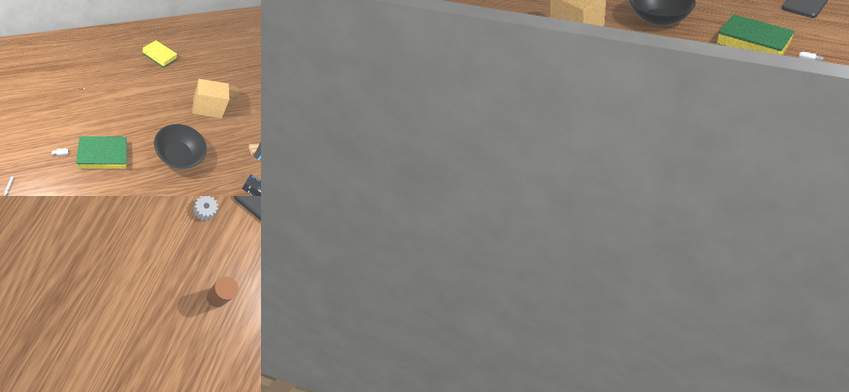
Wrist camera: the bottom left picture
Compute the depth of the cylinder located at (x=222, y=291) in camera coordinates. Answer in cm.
Close to 36.1 centimetres.
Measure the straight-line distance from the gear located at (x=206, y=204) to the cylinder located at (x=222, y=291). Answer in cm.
The distance is about 13.8 centimetres.
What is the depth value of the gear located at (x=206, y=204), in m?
Around 0.429 metres.
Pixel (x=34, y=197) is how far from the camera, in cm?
Its depth is about 45.1 centimetres.
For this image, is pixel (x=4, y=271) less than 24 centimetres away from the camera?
no
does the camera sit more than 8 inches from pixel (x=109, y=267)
yes
